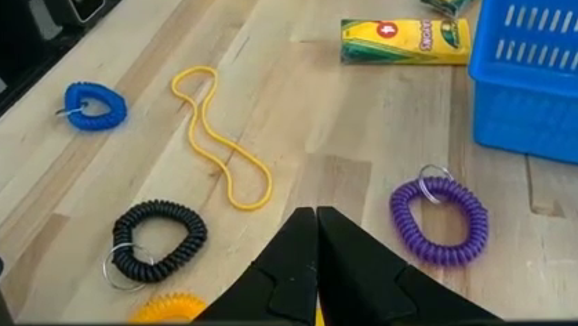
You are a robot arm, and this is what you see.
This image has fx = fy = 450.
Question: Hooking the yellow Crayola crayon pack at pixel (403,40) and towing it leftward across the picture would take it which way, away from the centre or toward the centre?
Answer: Toward the centre.

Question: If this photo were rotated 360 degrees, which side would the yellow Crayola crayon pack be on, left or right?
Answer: Right.

